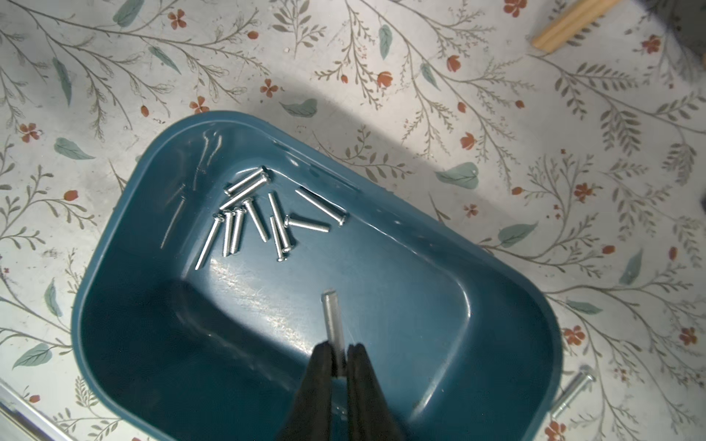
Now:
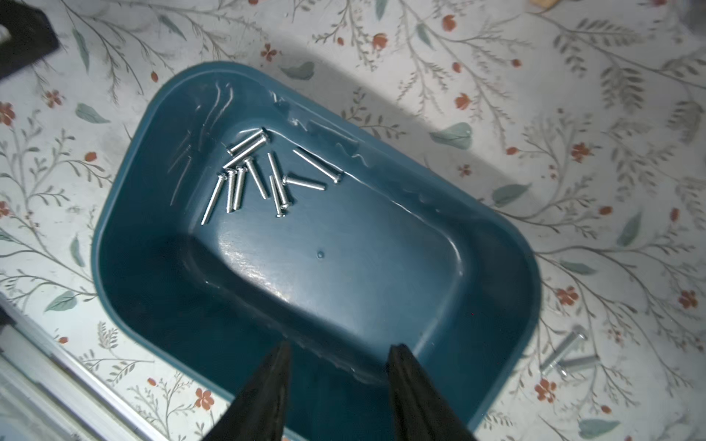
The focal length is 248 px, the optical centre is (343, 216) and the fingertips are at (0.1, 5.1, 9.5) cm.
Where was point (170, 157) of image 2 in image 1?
[162, 198]
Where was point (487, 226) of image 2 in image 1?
[495, 273]
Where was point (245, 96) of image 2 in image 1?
[245, 139]
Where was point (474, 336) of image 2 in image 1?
[488, 385]
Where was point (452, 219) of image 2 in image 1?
[460, 262]
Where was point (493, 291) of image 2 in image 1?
[505, 338]
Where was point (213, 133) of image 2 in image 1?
[210, 172]
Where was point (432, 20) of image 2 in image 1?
[436, 60]
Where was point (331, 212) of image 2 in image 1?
[335, 254]
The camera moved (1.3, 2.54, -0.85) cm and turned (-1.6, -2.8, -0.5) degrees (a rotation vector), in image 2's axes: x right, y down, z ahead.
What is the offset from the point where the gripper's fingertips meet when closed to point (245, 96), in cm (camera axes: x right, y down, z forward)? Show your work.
Match in image 1: (245, 139)
Lens distortion: small, but non-square pixels can throw off triangulation
Depth by eye ~ 16.1 cm
Right of the camera ~ -6.4 cm
Down from the camera ~ -7.3 cm
Offset = (right, down, depth) - fingertips = (-6.4, -7.3, 16.1) - (0.1, 5.1, 9.5) = (-6.5, -12.4, 6.6) cm
Between the fingers? no
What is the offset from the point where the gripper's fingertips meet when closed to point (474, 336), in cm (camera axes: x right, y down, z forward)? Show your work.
Match in image 1: (488, 385)
Lens distortion: small
With the camera's turn undone = (488, 385) rotated by (1.6, 2.8, 0.5) degrees = (500, 381)
Parallax in y = 381 - 336 = 45 px
Pixels from centre = 381 - 216 = 165 px
Depth = (focal length * move down - pixels from centre * move ahead) / parallax = (248 * 2.54 - 165 * (-0.85)) / 45 = (629.92 - (-140.25)) / 45 = 770.17 / 45 = 17.1 cm
Right of the camera ~ 9.1 cm
Down from the camera ~ 7.7 cm
Offset = (right, down, depth) - fingertips = (9.1, 7.7, 17.1) - (0.1, 5.1, 9.5) = (9.0, 2.6, 7.6) cm
Between the fingers? no
